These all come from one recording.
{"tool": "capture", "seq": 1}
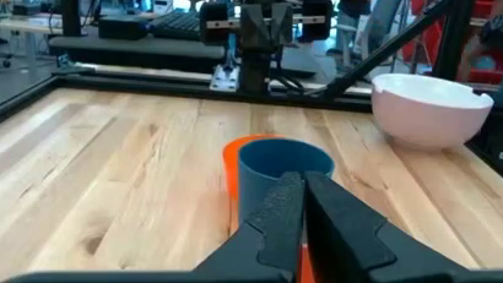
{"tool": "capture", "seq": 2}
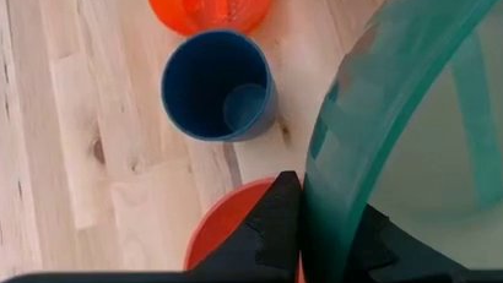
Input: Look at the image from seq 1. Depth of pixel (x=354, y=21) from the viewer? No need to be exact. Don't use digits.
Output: One hundred sixty-four inches
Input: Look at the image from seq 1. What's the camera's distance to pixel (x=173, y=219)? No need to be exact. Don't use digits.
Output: Sixteen inches
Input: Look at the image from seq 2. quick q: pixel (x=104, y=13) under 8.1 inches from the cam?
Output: No
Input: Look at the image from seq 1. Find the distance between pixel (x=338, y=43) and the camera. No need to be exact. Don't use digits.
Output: One hundred fifty-three inches
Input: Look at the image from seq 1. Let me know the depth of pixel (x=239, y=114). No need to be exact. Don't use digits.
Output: Twenty-eight inches
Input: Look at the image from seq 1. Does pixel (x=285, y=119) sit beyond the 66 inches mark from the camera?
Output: No
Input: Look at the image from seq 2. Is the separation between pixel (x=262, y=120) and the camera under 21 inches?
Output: Yes
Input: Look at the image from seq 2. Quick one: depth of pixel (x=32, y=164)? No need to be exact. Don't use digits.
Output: Seventeen inches
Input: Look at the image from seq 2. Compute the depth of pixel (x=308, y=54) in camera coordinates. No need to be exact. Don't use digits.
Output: Fourteen inches
